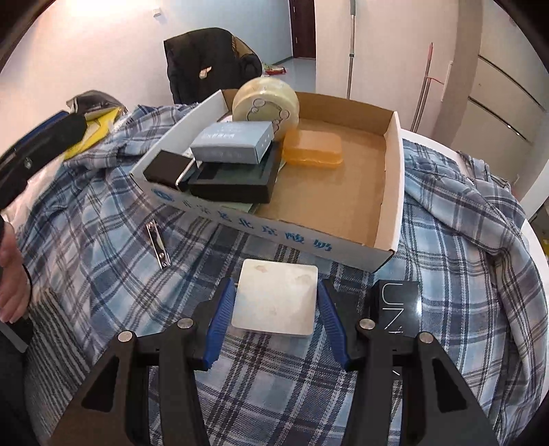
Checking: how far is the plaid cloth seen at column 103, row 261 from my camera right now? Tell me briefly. About 15.4 centimetres from the camera.
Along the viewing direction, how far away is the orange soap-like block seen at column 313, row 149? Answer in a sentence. The orange soap-like block seen at column 313, row 149 sits about 18.8 centimetres away.
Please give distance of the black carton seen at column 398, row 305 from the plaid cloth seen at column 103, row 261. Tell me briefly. Straight line: 25.0 centimetres.
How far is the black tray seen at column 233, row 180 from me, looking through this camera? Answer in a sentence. It's roughly 15.9 centimetres from the lens.
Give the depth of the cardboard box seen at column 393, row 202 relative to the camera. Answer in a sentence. I'd estimate 13.5 centimetres.
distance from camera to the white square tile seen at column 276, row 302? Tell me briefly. Somewhere near 11.9 centimetres.
